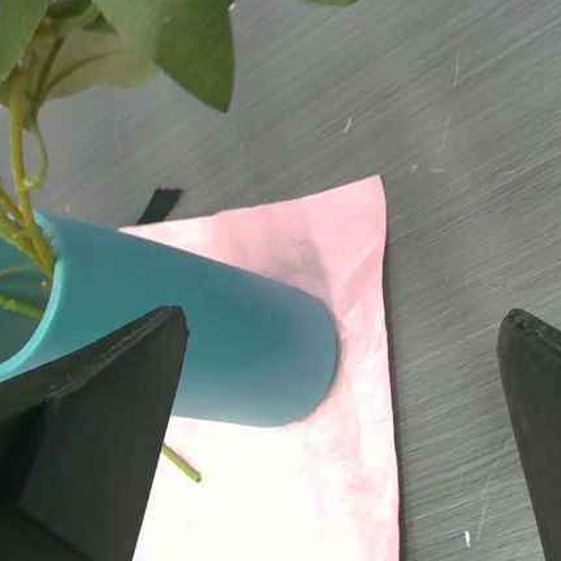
From the fingertips, the distance to the green stem located at x=176, y=459 comes to 32.8cm.
To reach the vase located at x=260, y=350, the hand has to go left.
Along the tool axis, the vase located at x=260, y=350 sits beyond the tool tip by 7.7cm.
